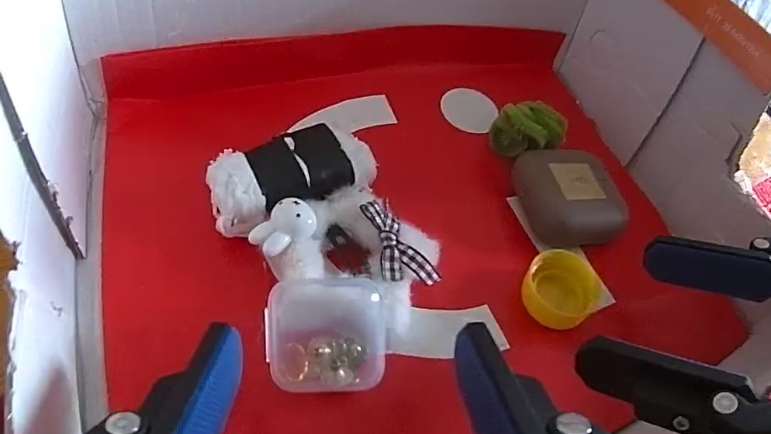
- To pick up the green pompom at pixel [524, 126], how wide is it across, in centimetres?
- 2.2 cm
